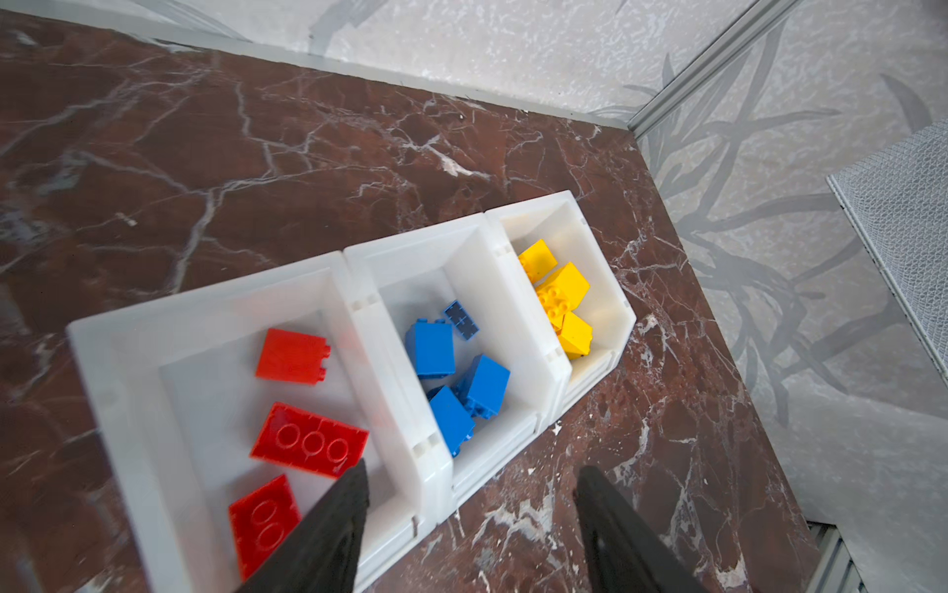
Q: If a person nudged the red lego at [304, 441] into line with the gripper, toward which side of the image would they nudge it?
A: right
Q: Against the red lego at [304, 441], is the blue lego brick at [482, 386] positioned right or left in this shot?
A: right
